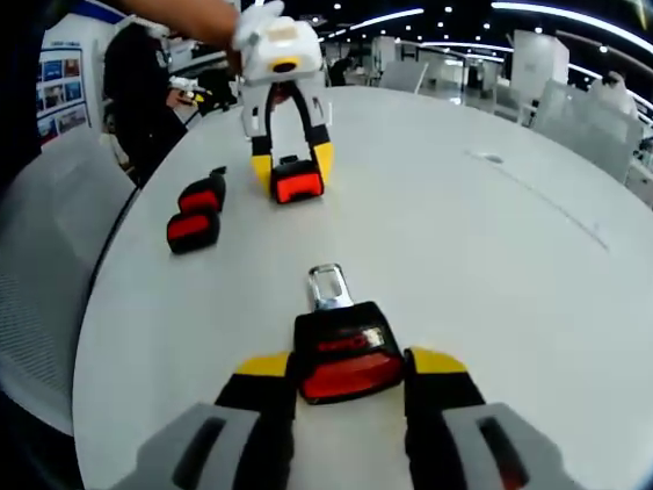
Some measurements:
[INFO] the spot at column 485, row 116 depth estimate: 69 centimetres
[INFO] nearer the camera, the spot at column 469, row 383 or the spot at column 519, row 74: the spot at column 469, row 383
[INFO] viewer distance to the spot at column 490, row 305: 13 centimetres
[INFO] point-to-point distance the spot at column 485, row 116–the spot at column 269, row 106: 87 centimetres
[INFO] the spot at column 269, row 106 range from camera: 23 centimetres
[INFO] viewer distance to the spot at column 201, row 275: 18 centimetres
[INFO] the spot at column 168, row 195 distance from lens: 32 centimetres
